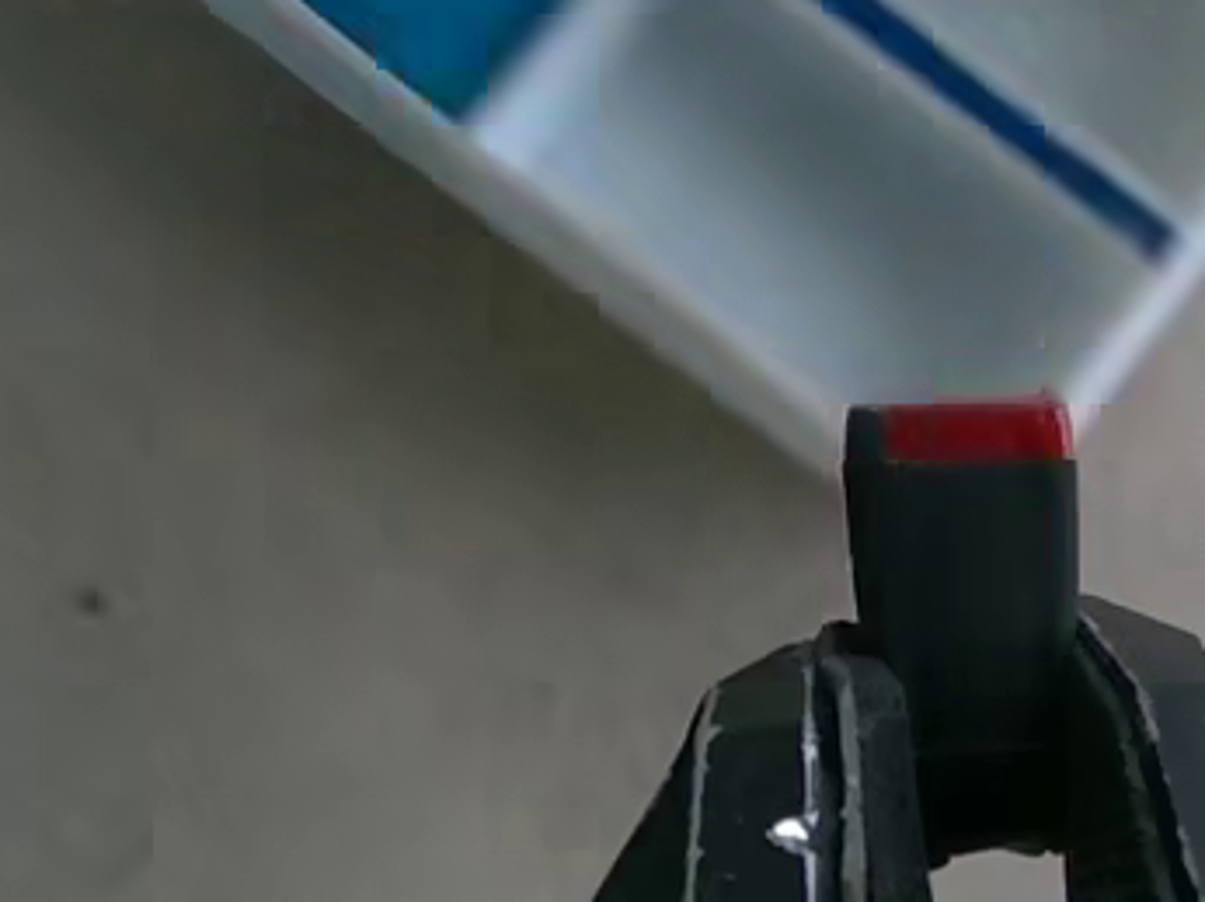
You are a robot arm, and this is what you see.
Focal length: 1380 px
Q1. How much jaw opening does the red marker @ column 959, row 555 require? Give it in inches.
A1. 0.5 in

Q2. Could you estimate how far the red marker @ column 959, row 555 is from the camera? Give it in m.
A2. 0.087 m

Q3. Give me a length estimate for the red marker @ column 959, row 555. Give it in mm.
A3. 29 mm

